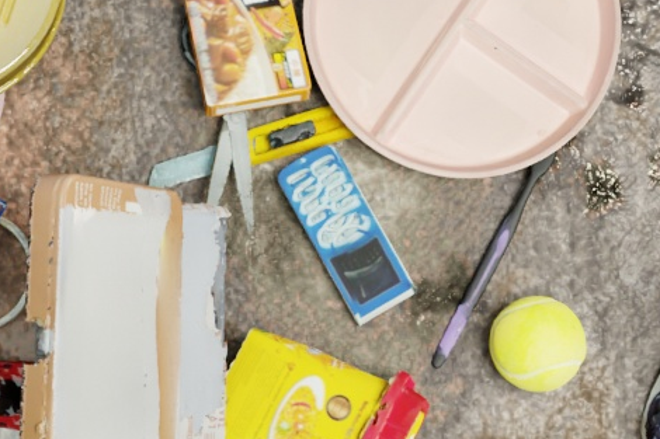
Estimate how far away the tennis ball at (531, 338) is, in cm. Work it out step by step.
Edges: (487, 345), (587, 345)
Real size ≈ 6.8 cm
Size in pixels = 587 - 487 = 100 px
Focal length ≈ 1290 px
Depth = focal length · real size / size in pixels = 1290 · 6.8 / 100 = 87.7 cm
